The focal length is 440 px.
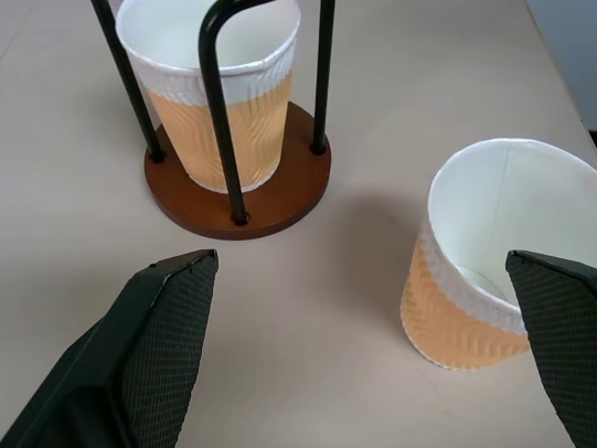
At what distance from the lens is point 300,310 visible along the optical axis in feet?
0.678

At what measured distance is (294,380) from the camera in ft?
0.621

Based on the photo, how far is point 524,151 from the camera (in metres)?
0.158

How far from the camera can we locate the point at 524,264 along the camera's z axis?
0.093 m

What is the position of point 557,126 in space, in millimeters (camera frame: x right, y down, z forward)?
(168, -64, 275)

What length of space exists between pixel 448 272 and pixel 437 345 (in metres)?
0.055

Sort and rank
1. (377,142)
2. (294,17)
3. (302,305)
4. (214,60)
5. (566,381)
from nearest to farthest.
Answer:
(566,381), (214,60), (294,17), (302,305), (377,142)

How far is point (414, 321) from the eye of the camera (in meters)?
0.180

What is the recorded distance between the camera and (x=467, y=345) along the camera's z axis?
0.509 feet

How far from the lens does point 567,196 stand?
15.9cm

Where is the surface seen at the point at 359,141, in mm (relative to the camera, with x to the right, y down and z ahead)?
(37, -50, 265)

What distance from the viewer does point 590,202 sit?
0.502 ft

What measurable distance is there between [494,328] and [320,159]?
0.140 metres

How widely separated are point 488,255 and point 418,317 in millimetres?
55

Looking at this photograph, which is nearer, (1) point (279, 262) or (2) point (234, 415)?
(2) point (234, 415)

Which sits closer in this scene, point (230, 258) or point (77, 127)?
point (230, 258)

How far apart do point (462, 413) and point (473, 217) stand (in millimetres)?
84

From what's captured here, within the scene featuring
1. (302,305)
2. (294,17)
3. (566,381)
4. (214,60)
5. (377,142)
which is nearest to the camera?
(566,381)

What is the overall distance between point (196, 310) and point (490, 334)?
99 millimetres

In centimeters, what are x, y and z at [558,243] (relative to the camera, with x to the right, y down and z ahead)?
(10.4, 0.8, 16.9)

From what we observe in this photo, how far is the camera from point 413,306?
175 millimetres

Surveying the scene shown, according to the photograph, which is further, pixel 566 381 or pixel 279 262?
pixel 279 262

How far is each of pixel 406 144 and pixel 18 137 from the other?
23.1 centimetres
